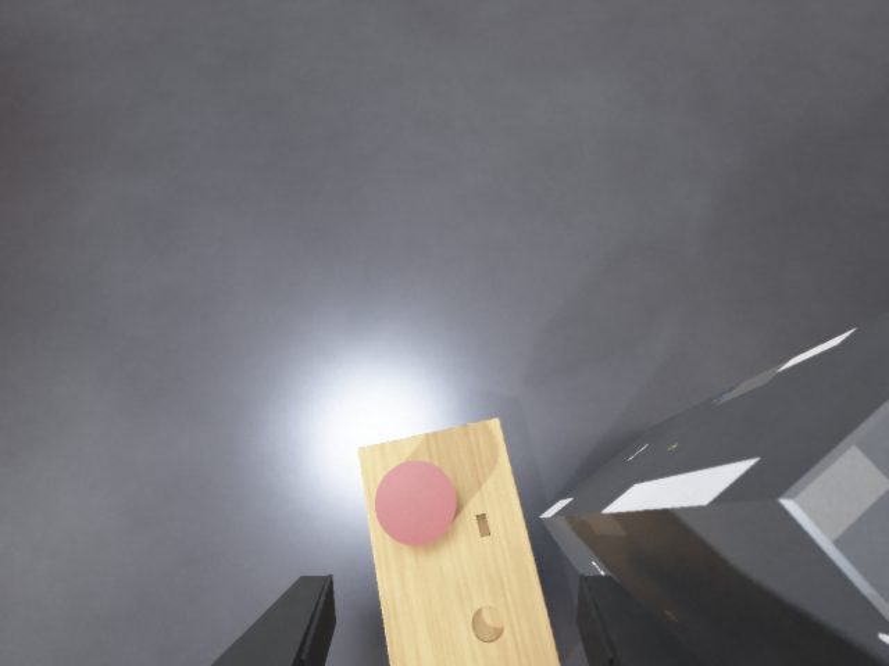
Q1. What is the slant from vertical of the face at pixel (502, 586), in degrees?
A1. 90

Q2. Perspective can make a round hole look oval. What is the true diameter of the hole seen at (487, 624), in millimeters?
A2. 12

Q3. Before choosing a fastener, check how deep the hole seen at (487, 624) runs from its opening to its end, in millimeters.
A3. 4

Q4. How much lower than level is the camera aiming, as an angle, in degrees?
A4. 70

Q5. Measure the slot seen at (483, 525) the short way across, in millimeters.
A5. 4

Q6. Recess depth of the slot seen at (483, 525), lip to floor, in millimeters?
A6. 5

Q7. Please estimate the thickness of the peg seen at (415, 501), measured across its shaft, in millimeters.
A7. 30

